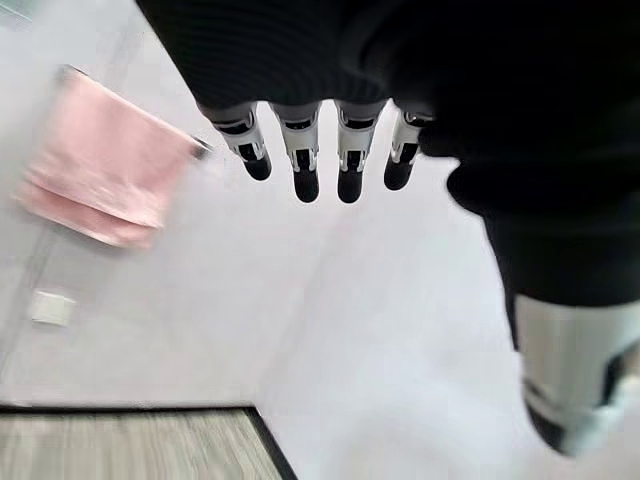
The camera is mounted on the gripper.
Prompt: How far is the surface at (546, 276) to the surface at (68, 176)? No need to be exact.
Response: 32 inches.

Prompt: Looking at this photo, what's the depth of the surface at (191, 194)? No need to be exact.
Response: 30 inches.

Prompt: For the surface at (355, 353) and the surface at (546, 276), whose distance to the camera is larger?
Response: The surface at (355, 353).

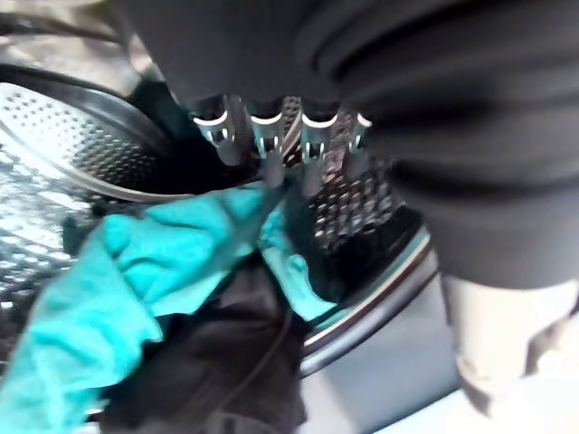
Prompt: How far is the surface at (284, 79) to the surface at (280, 170)? No need to be exact.
Response: 3 inches.

Prompt: Looking at this photo, what's the depth of the surface at (280, 170)? No need to be exact.
Response: 6 inches.

